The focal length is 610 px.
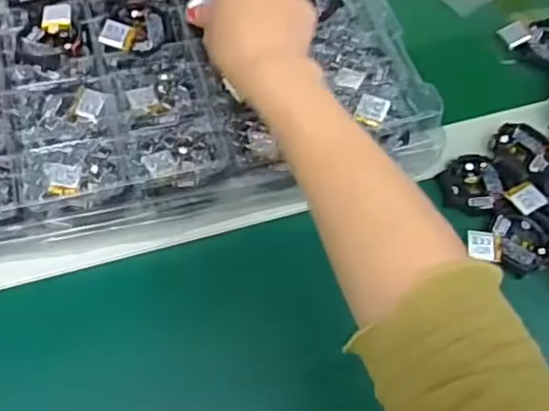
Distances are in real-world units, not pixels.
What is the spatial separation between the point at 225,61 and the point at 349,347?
0.193 metres

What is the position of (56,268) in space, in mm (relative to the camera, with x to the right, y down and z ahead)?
(-152, 44, 405)

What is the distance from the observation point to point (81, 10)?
18.40 inches

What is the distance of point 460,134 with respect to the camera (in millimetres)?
515

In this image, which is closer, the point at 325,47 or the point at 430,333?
the point at 430,333

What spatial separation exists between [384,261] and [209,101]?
207 mm

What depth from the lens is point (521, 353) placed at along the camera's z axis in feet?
0.897

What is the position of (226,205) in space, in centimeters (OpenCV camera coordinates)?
(-3.5, 0.1, 43.5)

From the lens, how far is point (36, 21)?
455 mm

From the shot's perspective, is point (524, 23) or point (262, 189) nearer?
point (262, 189)

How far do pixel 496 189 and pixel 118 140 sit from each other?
0.928ft

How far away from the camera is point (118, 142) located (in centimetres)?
42.1

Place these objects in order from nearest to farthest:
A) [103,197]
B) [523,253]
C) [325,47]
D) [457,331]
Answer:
[457,331], [103,197], [523,253], [325,47]

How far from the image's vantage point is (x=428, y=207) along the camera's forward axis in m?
0.326

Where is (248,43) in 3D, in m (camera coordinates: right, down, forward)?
(-0.018, -0.100, 0.388)

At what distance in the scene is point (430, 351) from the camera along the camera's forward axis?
27.5cm

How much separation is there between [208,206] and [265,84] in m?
0.106

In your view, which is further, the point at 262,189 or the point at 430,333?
the point at 262,189

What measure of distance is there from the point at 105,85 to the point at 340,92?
0.174m

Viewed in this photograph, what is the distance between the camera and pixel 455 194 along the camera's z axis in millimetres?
475

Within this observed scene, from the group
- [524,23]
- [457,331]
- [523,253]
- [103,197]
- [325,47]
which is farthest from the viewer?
[524,23]

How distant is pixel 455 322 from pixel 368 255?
0.055m

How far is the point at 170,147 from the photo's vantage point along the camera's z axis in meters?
0.421
